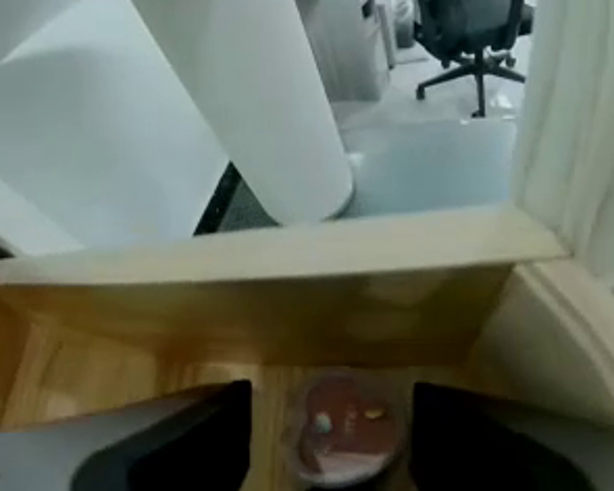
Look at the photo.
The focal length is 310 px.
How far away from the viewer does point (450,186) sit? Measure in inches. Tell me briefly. The z-distance from the camera to point (450,186) is 33.1 in.
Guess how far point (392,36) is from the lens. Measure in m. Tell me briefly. The range from the camera to point (392,36) is 1.760 m.
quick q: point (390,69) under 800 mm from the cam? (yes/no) no
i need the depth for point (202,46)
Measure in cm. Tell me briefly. Point (202,46) appears at a camera distance of 48.2 cm.
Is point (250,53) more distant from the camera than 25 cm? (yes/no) yes
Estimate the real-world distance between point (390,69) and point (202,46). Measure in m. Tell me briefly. The straight-line distance between point (390,69) and point (202,46) is 1.716 m.
